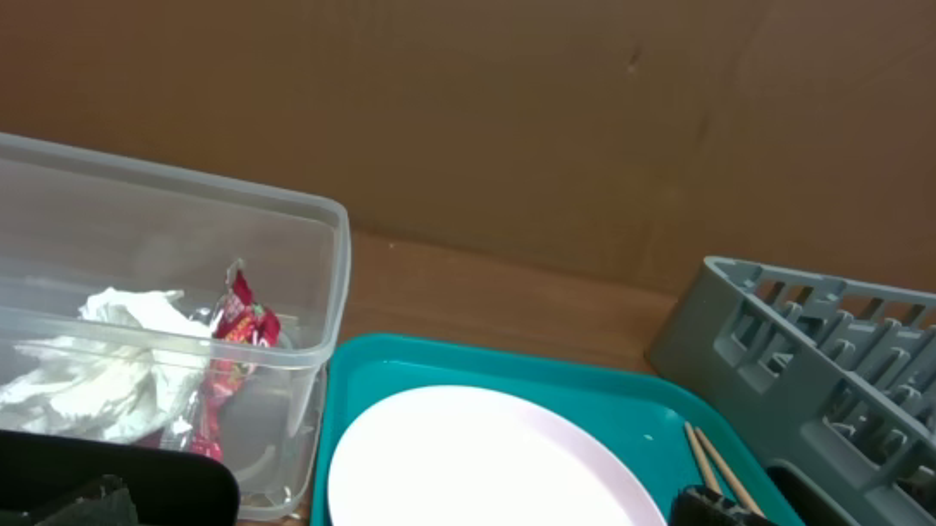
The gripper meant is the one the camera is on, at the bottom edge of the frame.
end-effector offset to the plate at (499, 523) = right by 5.2 centimetres, down by 16.4 centimetres, forward by 15.0 centimetres
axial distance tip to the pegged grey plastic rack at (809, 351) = 25.0 centimetres
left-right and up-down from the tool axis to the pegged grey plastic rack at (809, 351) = right by 27.1 centimetres, down by 11.4 centimetres
